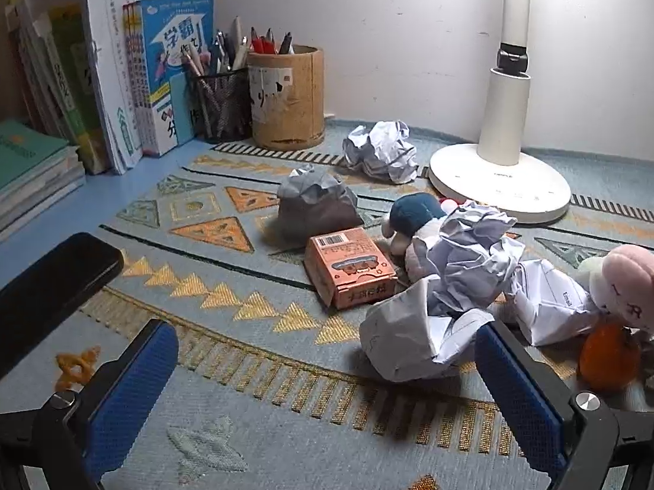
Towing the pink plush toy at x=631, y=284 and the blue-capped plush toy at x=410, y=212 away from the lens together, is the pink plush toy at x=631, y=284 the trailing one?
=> Yes
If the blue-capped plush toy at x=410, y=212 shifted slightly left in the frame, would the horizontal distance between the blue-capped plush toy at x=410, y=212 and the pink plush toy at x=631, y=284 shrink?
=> No
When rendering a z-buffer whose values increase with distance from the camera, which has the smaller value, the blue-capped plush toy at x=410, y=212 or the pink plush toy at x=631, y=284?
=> The pink plush toy
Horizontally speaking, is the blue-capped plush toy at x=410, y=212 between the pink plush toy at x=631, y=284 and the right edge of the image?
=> No
